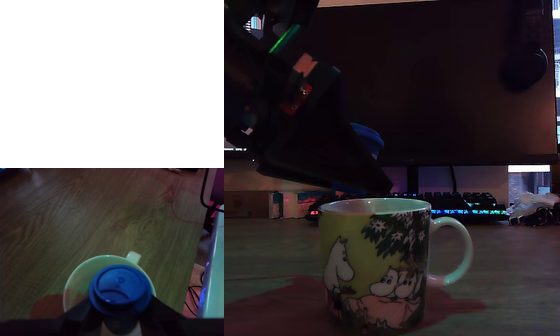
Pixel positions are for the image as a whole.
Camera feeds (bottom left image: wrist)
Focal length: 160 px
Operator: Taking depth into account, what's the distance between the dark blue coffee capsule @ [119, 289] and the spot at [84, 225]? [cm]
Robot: 21.9 cm.
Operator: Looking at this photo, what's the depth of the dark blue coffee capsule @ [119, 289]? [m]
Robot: 0.086 m.
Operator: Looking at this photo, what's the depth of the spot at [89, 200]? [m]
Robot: 0.324 m.
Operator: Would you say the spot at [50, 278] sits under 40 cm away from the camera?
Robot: Yes.
